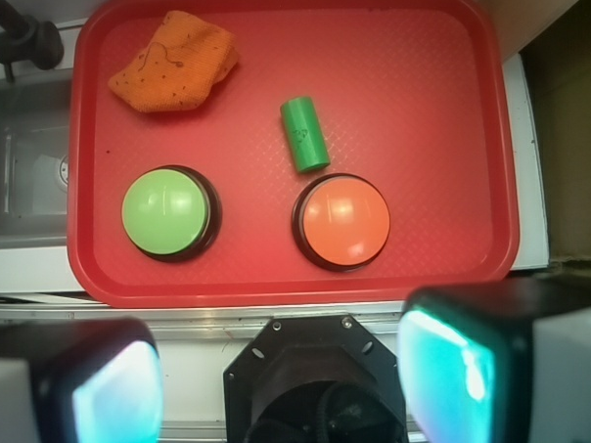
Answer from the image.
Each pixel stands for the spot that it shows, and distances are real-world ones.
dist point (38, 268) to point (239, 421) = 0.240 m
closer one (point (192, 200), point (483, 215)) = point (192, 200)
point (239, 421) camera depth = 0.272 m
